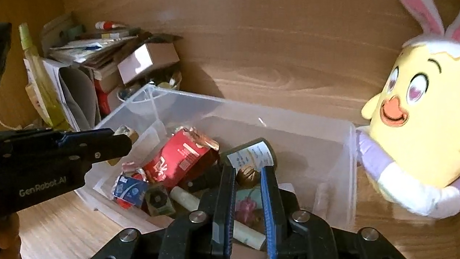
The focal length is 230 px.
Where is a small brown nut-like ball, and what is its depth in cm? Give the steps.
Position in the image: (248, 178)
Opposite edges: (238, 170), (256, 184)
Span in pixels = √((256 - 238)² + (184 - 170)²) = 23 px
Actual span ≈ 1.3 cm
Depth = focal length × actual span / span in pixels = 230 × 1.3 / 23 = 13.0 cm
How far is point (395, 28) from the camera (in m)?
0.222
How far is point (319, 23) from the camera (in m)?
0.260
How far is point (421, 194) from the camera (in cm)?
13.0
